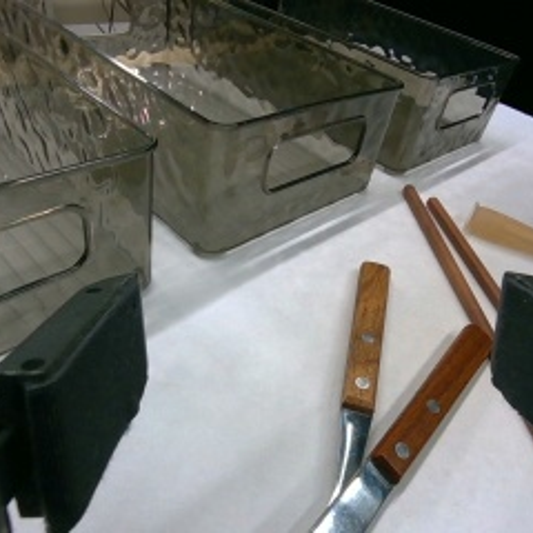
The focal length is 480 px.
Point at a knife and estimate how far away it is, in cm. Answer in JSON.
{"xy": [363, 505], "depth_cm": 16.4}
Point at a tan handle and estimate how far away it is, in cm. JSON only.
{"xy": [400, 445], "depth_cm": 17.9}
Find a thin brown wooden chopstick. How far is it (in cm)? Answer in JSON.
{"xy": [456, 240], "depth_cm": 31.0}
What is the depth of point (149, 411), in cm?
18.4
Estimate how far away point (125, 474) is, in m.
0.164
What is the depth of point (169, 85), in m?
0.431
